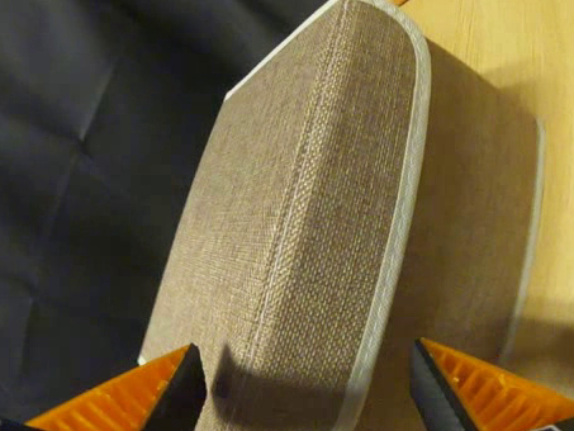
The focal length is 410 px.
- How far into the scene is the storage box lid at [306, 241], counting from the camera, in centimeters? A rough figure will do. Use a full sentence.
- From where the picture was taken, the storage box lid at [306, 241] is about 14 cm away.
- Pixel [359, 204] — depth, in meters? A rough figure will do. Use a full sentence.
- Relative to the camera, pixel [359, 204] sits at a depth of 0.15 m.
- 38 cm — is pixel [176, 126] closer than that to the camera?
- No
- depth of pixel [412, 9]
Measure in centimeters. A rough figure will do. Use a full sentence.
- Pixel [412, 9] has a depth from the camera of 46 cm.
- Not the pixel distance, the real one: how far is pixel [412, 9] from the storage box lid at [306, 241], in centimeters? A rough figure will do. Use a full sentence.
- The vector from pixel [412, 9] to the storage box lid at [306, 241] has a length of 47 cm.
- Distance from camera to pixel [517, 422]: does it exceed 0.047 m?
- Yes
